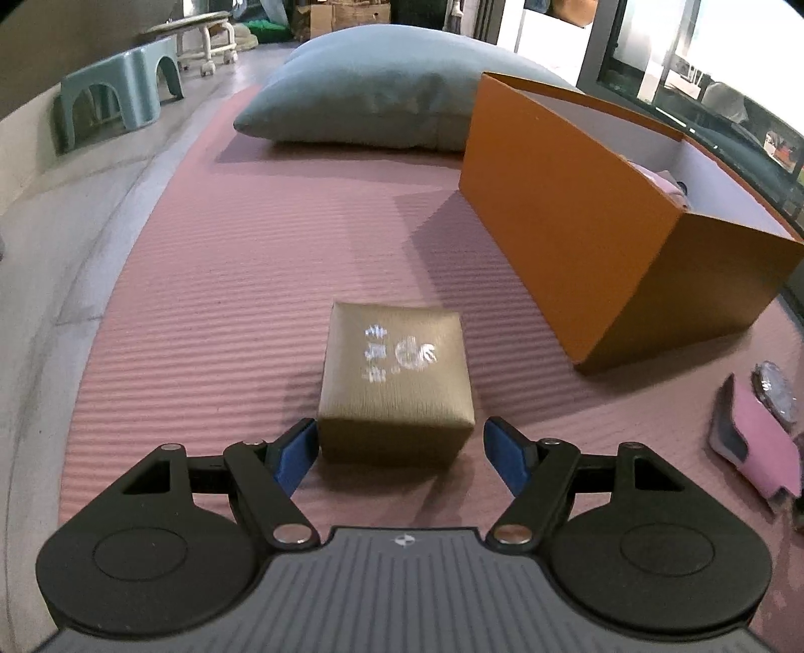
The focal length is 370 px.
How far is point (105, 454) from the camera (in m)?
0.139
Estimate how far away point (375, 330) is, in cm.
14.8
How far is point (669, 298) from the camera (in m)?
0.170
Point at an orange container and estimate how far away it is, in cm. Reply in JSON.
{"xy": [568, 221], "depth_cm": 19.1}
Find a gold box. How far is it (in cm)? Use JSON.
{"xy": [394, 382], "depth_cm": 13.5}
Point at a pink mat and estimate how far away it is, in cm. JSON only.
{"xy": [241, 281], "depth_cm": 22.4}
